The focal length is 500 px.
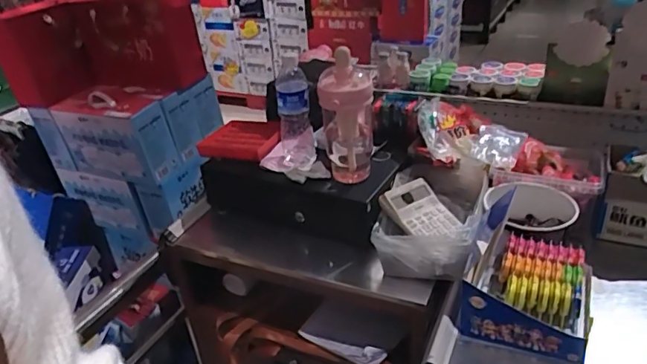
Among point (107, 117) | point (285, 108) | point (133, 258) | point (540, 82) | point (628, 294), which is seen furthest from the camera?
point (133, 258)

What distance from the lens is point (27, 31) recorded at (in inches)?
60.01

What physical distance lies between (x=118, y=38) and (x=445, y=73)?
917 millimetres

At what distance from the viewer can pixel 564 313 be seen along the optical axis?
2.343 ft

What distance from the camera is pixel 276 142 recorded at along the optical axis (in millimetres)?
1137

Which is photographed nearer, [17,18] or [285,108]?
[285,108]

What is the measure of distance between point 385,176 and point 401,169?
6.5cm

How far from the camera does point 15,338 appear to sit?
8.92 inches

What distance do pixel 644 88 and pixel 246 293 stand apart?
1.003 metres

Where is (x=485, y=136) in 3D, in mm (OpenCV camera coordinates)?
(345, -98, 1074)

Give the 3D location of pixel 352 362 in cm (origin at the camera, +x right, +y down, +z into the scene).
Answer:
(5.8, 35.5, 98.6)

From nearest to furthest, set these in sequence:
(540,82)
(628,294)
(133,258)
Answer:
(628,294), (540,82), (133,258)

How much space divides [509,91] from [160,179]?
974mm

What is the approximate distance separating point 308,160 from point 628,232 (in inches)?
25.06

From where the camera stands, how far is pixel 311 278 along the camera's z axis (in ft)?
3.061

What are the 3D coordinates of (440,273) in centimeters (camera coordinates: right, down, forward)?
(19.7, 15.4, 84.6)

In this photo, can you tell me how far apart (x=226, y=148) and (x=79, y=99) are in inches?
23.88

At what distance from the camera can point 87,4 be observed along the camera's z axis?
55.91 inches

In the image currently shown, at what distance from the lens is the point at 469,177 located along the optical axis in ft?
3.291

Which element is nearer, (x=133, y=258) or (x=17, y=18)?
(x=17, y=18)

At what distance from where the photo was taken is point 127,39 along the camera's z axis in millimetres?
1405

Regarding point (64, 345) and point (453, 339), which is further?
point (453, 339)

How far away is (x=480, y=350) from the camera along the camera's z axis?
2.517ft
